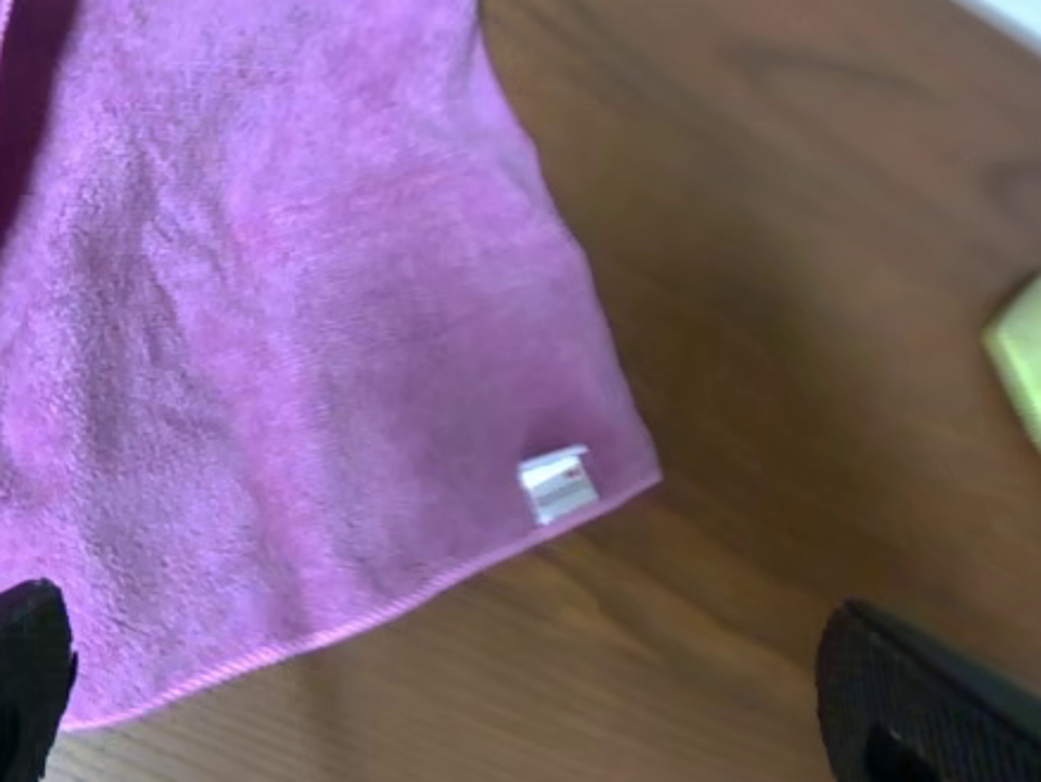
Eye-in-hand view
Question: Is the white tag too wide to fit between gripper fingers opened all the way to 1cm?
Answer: yep

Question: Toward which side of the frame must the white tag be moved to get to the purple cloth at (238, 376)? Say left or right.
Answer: left

